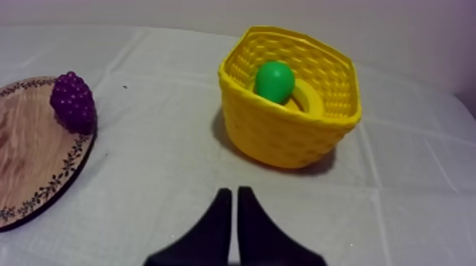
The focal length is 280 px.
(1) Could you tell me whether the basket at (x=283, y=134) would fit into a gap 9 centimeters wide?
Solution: No
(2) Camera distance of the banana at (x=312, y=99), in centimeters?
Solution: 42.7
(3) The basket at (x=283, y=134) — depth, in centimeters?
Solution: 29.8
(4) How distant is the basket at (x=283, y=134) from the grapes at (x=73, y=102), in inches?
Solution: 10.4
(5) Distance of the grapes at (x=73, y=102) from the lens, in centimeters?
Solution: 30.1
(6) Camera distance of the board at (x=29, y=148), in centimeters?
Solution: 29.2
